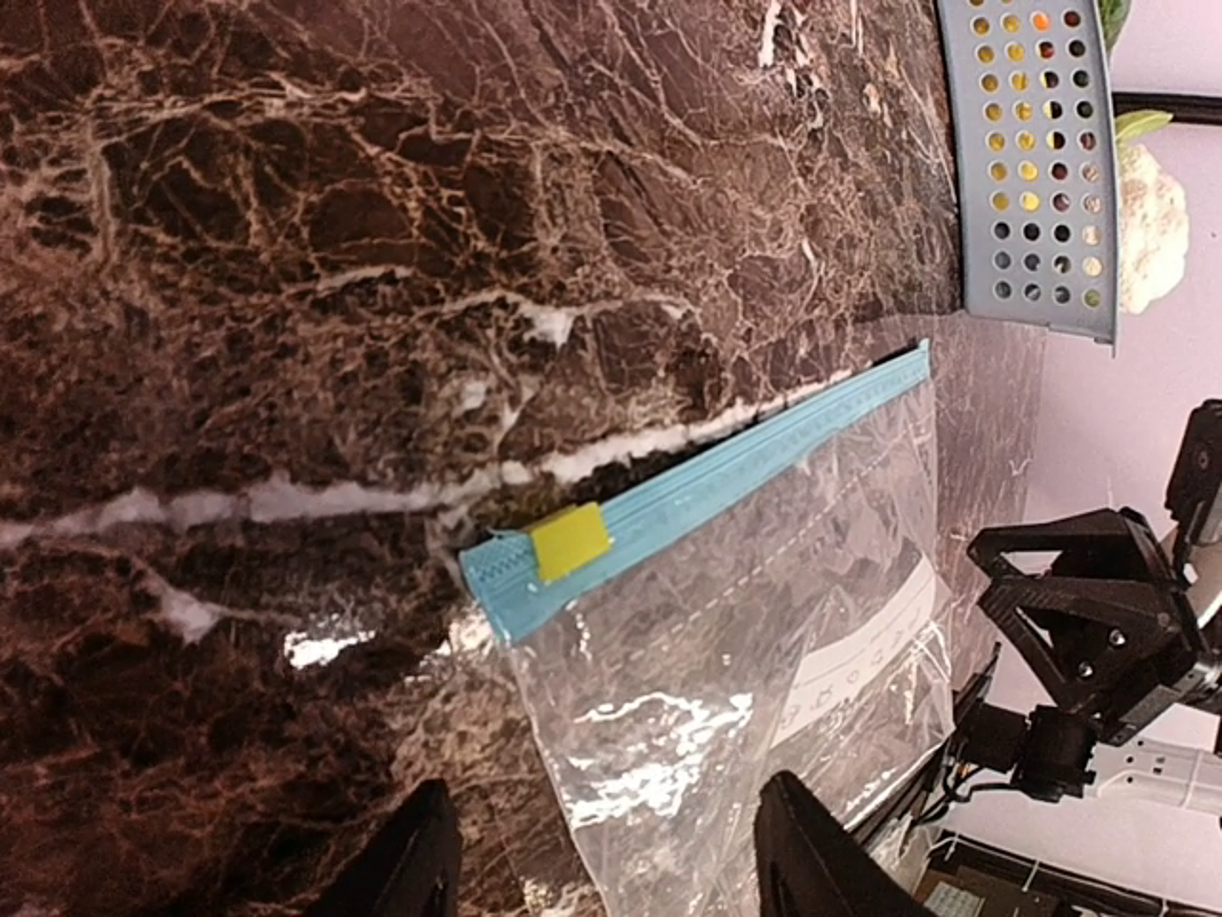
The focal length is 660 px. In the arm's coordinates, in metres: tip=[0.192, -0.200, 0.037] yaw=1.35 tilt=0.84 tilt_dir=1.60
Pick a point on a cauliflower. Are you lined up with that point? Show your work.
Cauliflower: pixel (1152, 277)
Going straight down, the gripper lands at: (495, 736)
Offset right in the picture ~ 0.397 m
Offset up in the picture ~ 0.108 m
Picture right, in the arm's axes = (cos(yaw), sin(yaw)) = (cos(1.35), sin(1.35)) = (0.219, 0.976)
Picture up, in the arm's axes = (-sin(yaw), cos(yaw)) = (-0.976, 0.219)
Move = offset right * picture right + offset up * picture up = 0.397 * (0.219, 0.976) + 0.108 * (-0.976, 0.219) = (-0.018, 0.411) m
New position = tip + move = (0.192, -0.200) + (-0.018, 0.411) = (0.174, 0.211) m
Distance to move = sqrt((-0.018)**2 + 0.411**2) = 0.411 m
Lined up (within 0.02 m)? 0.411 >= 0.02, so no
